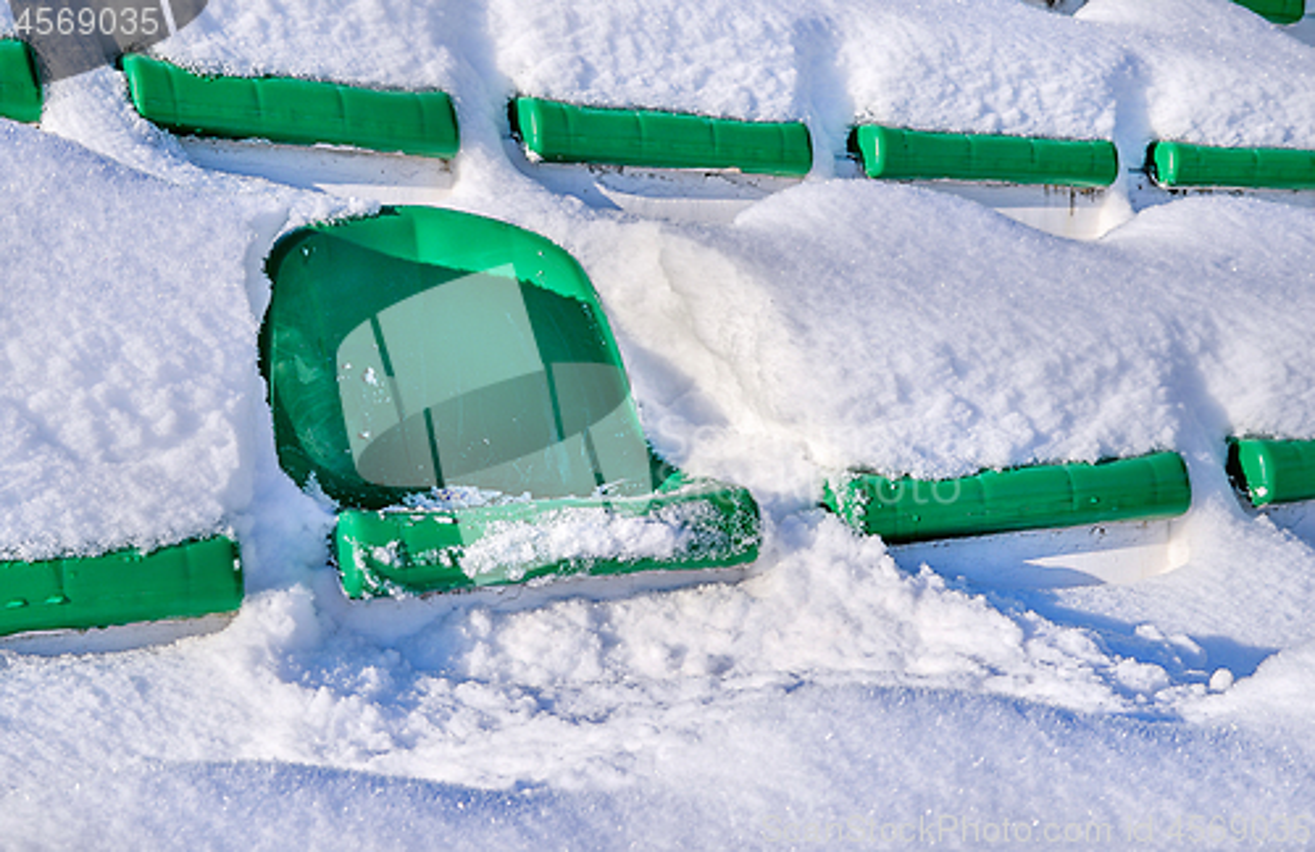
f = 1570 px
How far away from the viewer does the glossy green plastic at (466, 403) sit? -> 5.0 ft
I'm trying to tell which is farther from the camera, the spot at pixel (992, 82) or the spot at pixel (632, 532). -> The spot at pixel (992, 82)
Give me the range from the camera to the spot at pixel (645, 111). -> 5.8 ft
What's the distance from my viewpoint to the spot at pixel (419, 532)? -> 4.6 ft
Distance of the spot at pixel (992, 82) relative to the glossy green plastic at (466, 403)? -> 2.8 ft
